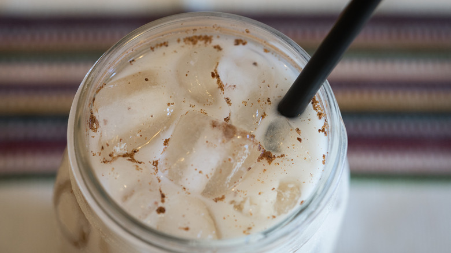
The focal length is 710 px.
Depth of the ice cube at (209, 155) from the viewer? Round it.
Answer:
Estimated at 20 cm.
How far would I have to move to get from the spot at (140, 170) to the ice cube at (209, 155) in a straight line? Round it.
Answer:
Straight line: 2 cm.
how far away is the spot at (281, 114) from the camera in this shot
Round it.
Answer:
About 21 cm.
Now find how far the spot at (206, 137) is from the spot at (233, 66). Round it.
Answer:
Somewhere around 3 cm.
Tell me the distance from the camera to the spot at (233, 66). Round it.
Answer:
About 22 cm.
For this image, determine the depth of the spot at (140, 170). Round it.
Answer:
20 cm.
